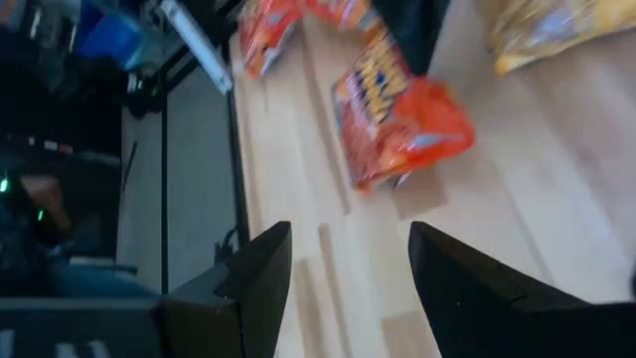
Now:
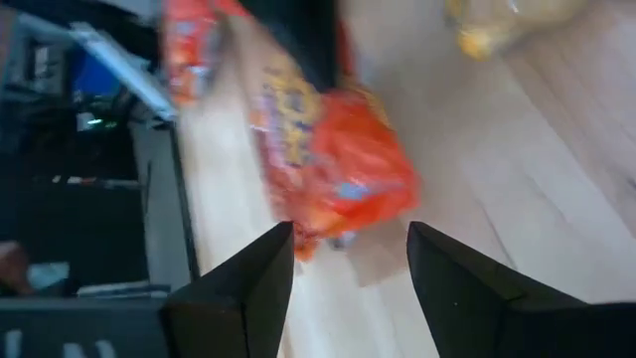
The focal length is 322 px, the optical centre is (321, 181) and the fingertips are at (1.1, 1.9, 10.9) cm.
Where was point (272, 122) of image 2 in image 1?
[356, 93]
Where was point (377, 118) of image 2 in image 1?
[449, 97]
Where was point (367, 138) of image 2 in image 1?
[439, 108]
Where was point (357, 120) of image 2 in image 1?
[433, 97]
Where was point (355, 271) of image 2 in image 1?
[398, 207]
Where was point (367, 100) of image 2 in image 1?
[441, 88]
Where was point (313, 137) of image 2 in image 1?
[397, 106]
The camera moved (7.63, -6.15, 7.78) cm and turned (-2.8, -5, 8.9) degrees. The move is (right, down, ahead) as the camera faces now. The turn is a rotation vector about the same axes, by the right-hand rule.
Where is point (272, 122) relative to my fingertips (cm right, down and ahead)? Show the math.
In image 1: (356, 93)
Lens distortion: small
Without the rotation = (356, 93) rotated by (2.8, 5, -8.9) degrees = (370, 68)
Disparity in x = 370 - 272 = 98 px
Pixels from centre = 370 - 321 = 49 px
Depth = (focal length * move right - pixels from centre * move ahead) / disparity = (322 * 7.63 - 49 * 7.78) / 98 = (2456.86 - 381.22) / 98 = 2075.64 / 98 = 21.2 cm
Right of the camera = (x - centre x) * depth / focal length = (272 - 321) * 21.2 / 322 = -3.2 cm
Down from the camera = (y - centre y) * depth / focal length = (122 - 181) * 21.2 / 322 = -3.9 cm
From the fingertips = (right, down, depth) - fingertips = (-3.2, -3.9, 21.2) - (1.1, 1.9, 10.9) = (-4.3, -5.8, 10.3) cm
Between the fingers? no
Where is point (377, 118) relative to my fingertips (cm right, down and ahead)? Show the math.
In image 1: (449, 97)
Lens distortion: small
Without the rotation = (449, 97) rotated by (2.8, 5, -8.9) degrees = (468, 54)
Disparity in x = 468 - 377 = 91 px
Pixels from centre = 468 - 321 = 147 px
Depth = (focal length * move right - pixels from centre * move ahead) / disparity = (322 * 7.63 - 147 * 7.78) / 91 = (2456.86 - 1143.66) / 91 = 1313.2 / 91 = 14.4 cm
Right of the camera = (x - centre x) * depth / focal length = (377 - 321) * 14.4 / 322 = 2.5 cm
Down from the camera = (y - centre y) * depth / focal length = (118 - 181) * 14.4 / 322 = -2.8 cm
From the fingertips = (right, down, depth) - fingertips = (2.5, -2.8, 14.4) - (1.1, 1.9, 10.9) = (1.4, -4.7, 3.5) cm
Between the fingers? no
